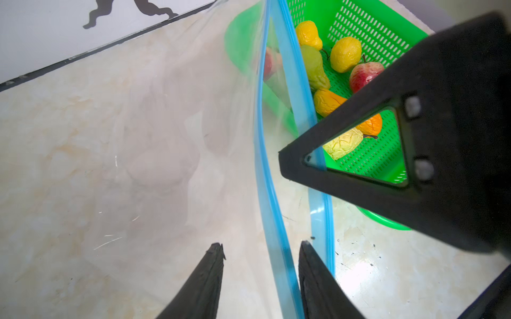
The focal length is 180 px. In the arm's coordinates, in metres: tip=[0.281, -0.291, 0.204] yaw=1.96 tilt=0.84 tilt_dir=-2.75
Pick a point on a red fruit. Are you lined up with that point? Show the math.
Red fruit: at (365, 76)
Going straight down, the gripper lands at: (257, 236)
Offset right in the image ≈ 0.191 m
Offset up in the image ≈ 0.241 m
Image right, in the arm's axes = (cos(yaw), sin(yaw)) = (cos(1.96), sin(1.96)) = (-0.379, 0.925)
Image up, in the arm's axes = (-sin(yaw), cos(yaw)) = (-0.925, -0.379)
Move = offset right × image right + offset up × image up = 0.191 × (-0.379, 0.925) + 0.241 × (-0.925, -0.379) = (-0.295, 0.085) m
Goal = tip + move = (0.281, -0.291) + (-0.295, 0.085) = (-0.014, -0.206) m
Distance to move = √((-0.295)² + 0.085²) = 0.307 m
Lined up (within 0.02 m)? 0.307 ≥ 0.02, so no
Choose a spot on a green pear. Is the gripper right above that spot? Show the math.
Green pear: at (313, 69)
Going straight down, the gripper lands at: (257, 236)
Offset right in the image ≈ 0.099 m
Offset up in the image ≈ 0.248 m
Image right, in the arm's axes = (cos(yaw), sin(yaw)) = (cos(1.96), sin(1.96)) = (-0.379, 0.925)
Image up, in the arm's axes = (-sin(yaw), cos(yaw)) = (-0.925, -0.379)
Move = offset right × image right + offset up × image up = 0.099 × (-0.379, 0.925) + 0.248 × (-0.925, -0.379) = (-0.267, -0.002) m
Goal = tip + move = (0.281, -0.291) + (-0.267, -0.002) = (0.014, -0.293) m
Distance to move = √((-0.267)² + (-0.002)²) = 0.267 m
Lined up (within 0.02 m)? 0.267 ≥ 0.02, so no
